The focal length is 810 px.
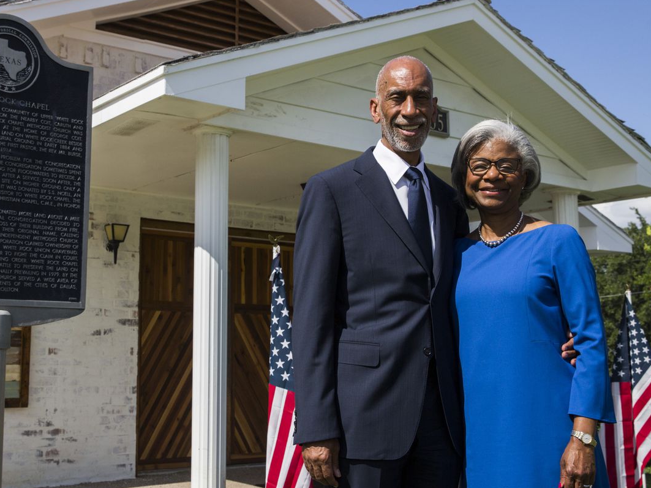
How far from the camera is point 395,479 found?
8.43ft

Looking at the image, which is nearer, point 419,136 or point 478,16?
point 419,136

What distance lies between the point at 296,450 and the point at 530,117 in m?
5.05

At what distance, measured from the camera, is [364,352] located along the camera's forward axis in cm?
262

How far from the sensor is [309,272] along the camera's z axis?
105 inches

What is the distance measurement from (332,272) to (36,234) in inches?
116

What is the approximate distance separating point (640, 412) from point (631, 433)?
0.70 ft

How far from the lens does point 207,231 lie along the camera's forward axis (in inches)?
246

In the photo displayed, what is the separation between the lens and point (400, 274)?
8.79ft

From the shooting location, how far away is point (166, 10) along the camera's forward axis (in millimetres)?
8996

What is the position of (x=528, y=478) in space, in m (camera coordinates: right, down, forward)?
(0.63, 0.73, 2.58)

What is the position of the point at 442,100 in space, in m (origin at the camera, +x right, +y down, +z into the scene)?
(1.15, -1.42, 8.06)

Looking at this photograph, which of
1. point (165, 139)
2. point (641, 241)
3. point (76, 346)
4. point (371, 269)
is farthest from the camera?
point (641, 241)

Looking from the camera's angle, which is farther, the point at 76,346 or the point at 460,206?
the point at 76,346

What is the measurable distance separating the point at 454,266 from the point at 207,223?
3638 mm

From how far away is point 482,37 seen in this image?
789 centimetres

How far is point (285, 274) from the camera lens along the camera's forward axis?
34.8ft

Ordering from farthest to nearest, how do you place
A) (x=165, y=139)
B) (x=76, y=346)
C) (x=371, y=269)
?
(x=76, y=346), (x=165, y=139), (x=371, y=269)

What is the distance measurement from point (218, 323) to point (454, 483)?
11.9ft

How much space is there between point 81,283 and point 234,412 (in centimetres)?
501

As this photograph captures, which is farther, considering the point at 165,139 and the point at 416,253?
the point at 165,139

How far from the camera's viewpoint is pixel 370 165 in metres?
2.87

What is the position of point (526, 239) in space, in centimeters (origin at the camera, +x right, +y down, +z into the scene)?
(67, -2, 275)
